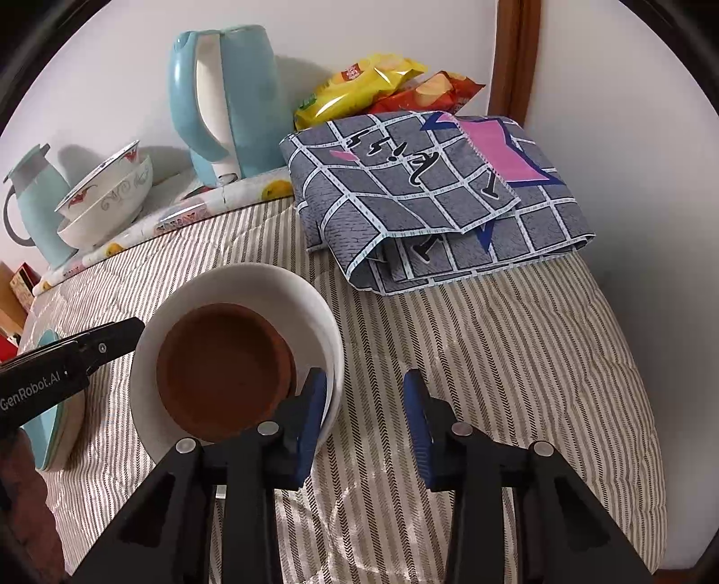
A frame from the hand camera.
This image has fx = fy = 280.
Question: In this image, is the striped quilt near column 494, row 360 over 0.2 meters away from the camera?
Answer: no

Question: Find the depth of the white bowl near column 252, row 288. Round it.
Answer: Around 0.15 meters.

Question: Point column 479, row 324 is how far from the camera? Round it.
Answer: Maybe 0.19 meters.

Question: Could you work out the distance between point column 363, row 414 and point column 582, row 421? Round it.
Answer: Just about 0.16 meters.

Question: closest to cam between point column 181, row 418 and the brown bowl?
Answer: Point column 181, row 418, by the look of it.

